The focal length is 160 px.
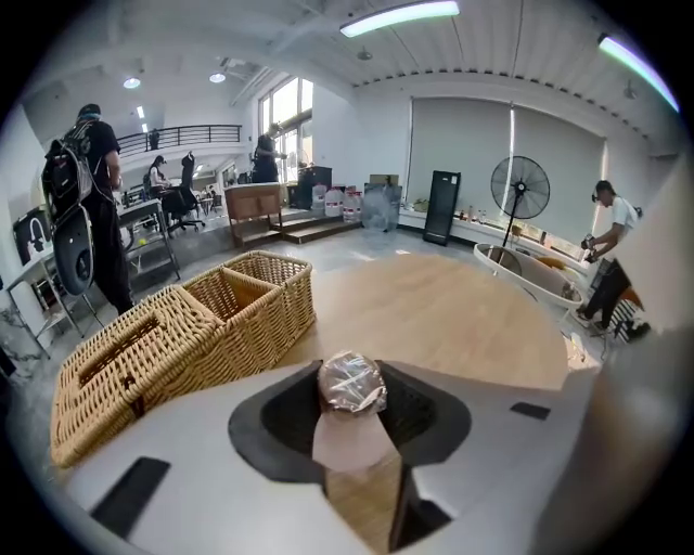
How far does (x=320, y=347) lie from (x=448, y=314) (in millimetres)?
239

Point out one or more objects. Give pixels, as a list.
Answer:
- black railing (191, 132)
- small container (350, 383)
- standing fan (522, 191)

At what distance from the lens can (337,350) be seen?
0.21m

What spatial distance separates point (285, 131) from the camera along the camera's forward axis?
4240 millimetres

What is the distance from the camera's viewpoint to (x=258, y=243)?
201.0 centimetres

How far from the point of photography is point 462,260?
1.84 m

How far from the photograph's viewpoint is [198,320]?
0.360 ft

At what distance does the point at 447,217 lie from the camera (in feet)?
6.85

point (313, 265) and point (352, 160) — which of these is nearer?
point (313, 265)

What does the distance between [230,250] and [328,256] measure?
4.380ft

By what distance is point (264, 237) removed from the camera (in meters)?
2.04

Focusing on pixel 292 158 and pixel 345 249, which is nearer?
pixel 345 249

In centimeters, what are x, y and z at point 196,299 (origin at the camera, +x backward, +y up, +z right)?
(-17.5, -3.0, -20.1)

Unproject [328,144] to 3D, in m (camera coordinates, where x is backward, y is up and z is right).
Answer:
(-3.331, 3.258, -0.427)

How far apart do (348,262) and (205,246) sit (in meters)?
1.84

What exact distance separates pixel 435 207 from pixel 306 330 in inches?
102.39

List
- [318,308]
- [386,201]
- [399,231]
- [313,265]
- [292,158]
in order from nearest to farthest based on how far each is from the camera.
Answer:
[318,308] → [313,265] → [386,201] → [399,231] → [292,158]

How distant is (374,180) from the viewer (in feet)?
9.96
